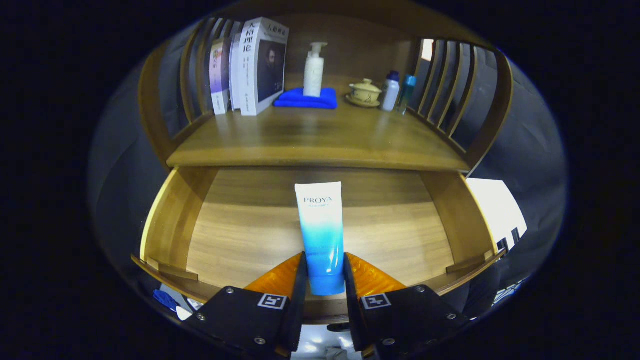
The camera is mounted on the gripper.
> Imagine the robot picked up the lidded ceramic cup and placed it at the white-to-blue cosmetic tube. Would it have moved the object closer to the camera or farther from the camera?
closer
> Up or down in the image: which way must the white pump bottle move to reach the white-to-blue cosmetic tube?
down
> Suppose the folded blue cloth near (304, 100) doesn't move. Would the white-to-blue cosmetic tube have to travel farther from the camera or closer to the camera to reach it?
farther
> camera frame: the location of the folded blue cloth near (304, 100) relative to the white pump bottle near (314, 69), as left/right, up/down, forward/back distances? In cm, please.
2.0 to the left, 8.5 down, 3.3 forward
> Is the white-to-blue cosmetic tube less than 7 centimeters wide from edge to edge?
Yes.
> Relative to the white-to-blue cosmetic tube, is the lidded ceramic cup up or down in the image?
up
